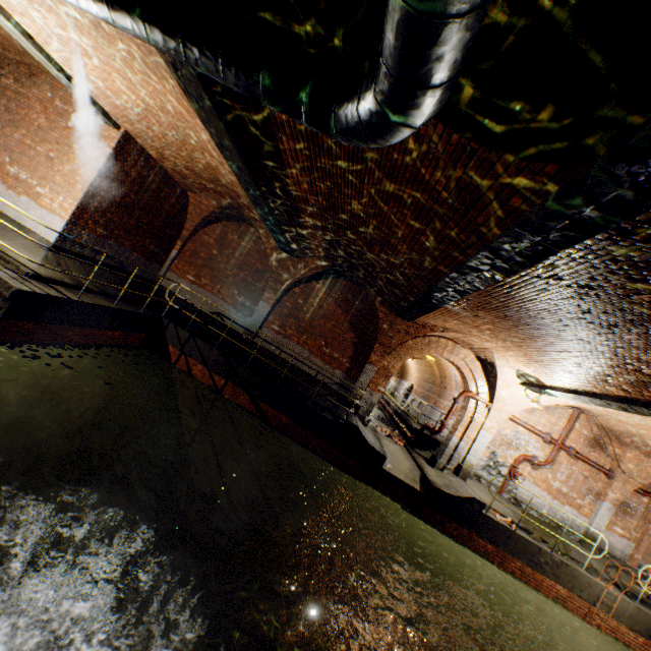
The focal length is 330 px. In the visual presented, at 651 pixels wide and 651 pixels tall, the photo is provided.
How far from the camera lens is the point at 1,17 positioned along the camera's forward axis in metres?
6.07

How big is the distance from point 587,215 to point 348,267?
862 centimetres

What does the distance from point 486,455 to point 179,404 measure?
37.9 feet

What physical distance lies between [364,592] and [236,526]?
4658mm

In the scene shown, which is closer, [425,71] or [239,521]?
[425,71]

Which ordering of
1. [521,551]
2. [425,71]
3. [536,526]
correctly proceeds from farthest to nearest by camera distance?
[536,526], [521,551], [425,71]

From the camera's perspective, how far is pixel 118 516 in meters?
9.16

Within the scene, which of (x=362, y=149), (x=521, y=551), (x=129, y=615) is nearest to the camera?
(x=362, y=149)

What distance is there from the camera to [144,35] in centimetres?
359

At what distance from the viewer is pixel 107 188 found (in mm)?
9578

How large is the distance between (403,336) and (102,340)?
992 cm

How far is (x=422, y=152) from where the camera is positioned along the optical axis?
3.96 metres

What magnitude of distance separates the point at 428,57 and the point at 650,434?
13.4 metres

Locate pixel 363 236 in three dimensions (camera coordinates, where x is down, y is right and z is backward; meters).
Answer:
(-2.14, 0.92, -7.81)

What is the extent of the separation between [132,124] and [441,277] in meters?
9.04

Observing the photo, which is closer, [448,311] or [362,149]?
[362,149]

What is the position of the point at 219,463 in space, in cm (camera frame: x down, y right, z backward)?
(463, -357, -1093)

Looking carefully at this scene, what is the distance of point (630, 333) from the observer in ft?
17.5

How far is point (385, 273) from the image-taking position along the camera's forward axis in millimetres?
9281

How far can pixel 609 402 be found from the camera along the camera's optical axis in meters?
7.72

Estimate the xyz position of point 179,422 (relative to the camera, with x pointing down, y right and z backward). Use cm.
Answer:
(332, -499, -1112)

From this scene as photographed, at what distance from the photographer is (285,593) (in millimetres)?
9484
